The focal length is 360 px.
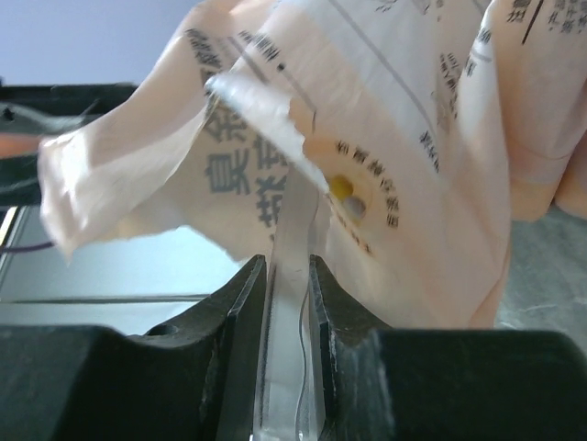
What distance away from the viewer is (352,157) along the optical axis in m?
0.125

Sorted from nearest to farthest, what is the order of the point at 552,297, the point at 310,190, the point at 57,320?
the point at 310,190
the point at 552,297
the point at 57,320

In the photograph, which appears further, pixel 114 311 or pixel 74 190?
pixel 114 311

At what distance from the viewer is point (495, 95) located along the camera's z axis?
0.105 m

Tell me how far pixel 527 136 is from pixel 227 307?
0.106m

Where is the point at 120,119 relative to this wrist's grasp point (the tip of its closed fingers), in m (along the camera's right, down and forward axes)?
(-0.070, -0.060, 0.001)

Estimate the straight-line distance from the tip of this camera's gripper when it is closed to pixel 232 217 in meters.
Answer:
0.044

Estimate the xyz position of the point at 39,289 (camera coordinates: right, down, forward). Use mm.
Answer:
(-1865, 510, 2551)

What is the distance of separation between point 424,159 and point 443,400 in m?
0.104

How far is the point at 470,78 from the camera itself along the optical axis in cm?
10.7

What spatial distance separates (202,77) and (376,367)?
6.16 inches

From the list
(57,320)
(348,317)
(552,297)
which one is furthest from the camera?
(57,320)

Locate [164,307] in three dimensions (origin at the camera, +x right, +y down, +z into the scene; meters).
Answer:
(-1.006, 0.657, 2.662)

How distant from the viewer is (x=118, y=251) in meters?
2.763

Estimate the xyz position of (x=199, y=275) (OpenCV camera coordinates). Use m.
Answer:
(-0.768, 0.431, 2.745)

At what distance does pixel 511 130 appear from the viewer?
0.116m

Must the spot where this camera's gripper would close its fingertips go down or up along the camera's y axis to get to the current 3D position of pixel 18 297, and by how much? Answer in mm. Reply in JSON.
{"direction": "down", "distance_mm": 535}

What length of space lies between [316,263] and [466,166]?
6.1cm

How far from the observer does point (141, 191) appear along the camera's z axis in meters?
0.139

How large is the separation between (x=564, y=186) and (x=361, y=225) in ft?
0.260

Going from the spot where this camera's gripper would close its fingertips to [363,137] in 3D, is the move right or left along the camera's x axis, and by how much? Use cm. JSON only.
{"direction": "right", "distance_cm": 2.7}

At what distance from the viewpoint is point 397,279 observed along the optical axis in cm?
12.7

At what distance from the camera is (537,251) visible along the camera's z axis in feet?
0.659

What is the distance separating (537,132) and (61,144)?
18.3 cm

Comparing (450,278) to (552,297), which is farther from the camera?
(552,297)

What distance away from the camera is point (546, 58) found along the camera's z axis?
10.1 cm

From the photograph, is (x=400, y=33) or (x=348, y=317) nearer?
(x=348, y=317)
